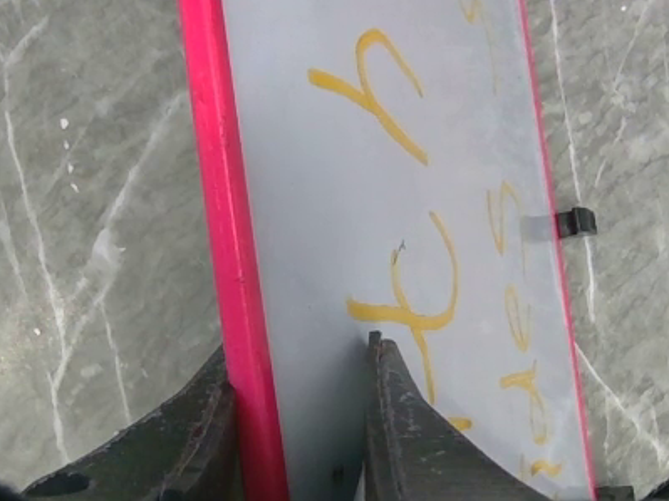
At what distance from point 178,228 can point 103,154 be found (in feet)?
0.157

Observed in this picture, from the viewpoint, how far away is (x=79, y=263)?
1.081ft

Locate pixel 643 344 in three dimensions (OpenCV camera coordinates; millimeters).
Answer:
(177, 54, 411)

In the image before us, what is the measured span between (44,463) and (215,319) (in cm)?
9.8

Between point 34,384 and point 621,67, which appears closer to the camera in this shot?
point 34,384

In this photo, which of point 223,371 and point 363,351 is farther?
point 363,351

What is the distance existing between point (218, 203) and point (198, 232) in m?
0.241

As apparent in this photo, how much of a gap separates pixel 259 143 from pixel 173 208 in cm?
23.3

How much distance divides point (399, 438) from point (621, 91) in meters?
0.382

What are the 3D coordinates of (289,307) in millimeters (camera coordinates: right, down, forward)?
(-7, 9, 119)

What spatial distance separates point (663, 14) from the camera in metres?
0.433

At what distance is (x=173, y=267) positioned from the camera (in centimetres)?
34.1

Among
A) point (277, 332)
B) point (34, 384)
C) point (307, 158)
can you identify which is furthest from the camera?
point (34, 384)

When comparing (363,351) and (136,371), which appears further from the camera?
(136,371)

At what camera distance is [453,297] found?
20.5 centimetres

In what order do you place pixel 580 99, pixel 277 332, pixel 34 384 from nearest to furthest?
1. pixel 277 332
2. pixel 34 384
3. pixel 580 99

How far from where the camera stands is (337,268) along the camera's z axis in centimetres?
13.9

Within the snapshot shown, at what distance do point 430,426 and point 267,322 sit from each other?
30mm

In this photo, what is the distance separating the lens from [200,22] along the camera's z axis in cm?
11.2

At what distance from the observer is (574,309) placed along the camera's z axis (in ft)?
1.311

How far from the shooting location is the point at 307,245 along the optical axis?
5.09 inches

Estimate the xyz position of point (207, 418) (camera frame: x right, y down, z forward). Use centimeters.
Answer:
(-1.7, 2.3, 9.9)

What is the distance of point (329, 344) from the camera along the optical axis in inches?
5.12
